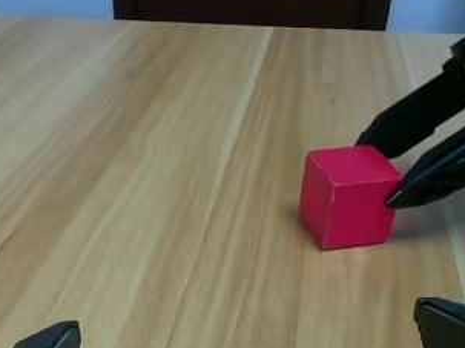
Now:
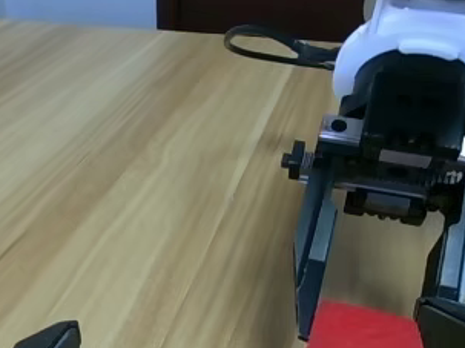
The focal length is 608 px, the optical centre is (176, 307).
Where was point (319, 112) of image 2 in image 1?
[296, 97]
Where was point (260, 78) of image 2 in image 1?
[234, 65]
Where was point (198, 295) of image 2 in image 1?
[199, 284]
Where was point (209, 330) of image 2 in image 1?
[214, 318]
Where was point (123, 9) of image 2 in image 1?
[79, 1]
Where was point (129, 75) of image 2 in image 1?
[102, 67]
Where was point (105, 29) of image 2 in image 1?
[71, 21]
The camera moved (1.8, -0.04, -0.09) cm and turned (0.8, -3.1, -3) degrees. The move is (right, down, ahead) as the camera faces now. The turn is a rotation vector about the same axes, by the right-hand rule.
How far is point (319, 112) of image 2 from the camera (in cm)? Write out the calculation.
In image 1: (296, 97)
Lens distortion: small
With the camera's turn undone = (296, 97) rotated by (-0.8, 3.1, 3) degrees = (341, 111)
Disparity in x = 341 - 319 = 22 px
Pixels from centre = 341 - 176 = 165 px
Depth = (focal length · move right - pixels from centre · move ahead) / disparity = (608 · 1.8 - 165 · (-0.09)) / 22 = (1094.4 - (-14.85)) / 22 = 1109.25 / 22 = 50.4 cm
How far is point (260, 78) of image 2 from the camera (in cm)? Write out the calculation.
In image 1: (234, 65)
Lens distortion: small
With the camera's turn undone = (234, 65) rotated by (-0.8, 3.1, 3) degrees = (279, 77)
Disparity in x = 279 - 260 = 19 px
Pixels from centre = 279 - 176 = 103 px
Depth = (focal length · move right - pixels from centre · move ahead) / disparity = (608 · 1.8 - 103 · (-0.09)) / 19 = (1094.4 - (-9.27)) / 19 = 1103.67 / 19 = 58.1 cm
